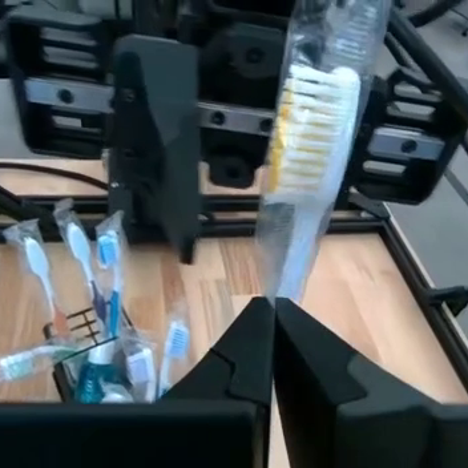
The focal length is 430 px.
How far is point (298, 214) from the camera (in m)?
0.111
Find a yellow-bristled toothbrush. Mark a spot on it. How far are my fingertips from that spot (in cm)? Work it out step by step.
Where the fingertips would meet: at (272, 314), depth ≈ 10.9 cm
Yellow-bristled toothbrush: at (319, 95), depth ≈ 10.4 cm
Forward = object depth - fingertip depth = 10.4 - 10.9 = -0.5 cm
Right of the fingertips ≈ 1.1 cm
Down from the fingertips ≈ -5.4 cm
Total distance = sqrt(forward^2 + right^2 + down^2) = sqrt((-0.5)^2 + 1.1^2 + (-5.4)^2) = 5.5 cm
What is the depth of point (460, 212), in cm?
226.6
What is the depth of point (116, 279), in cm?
39.3
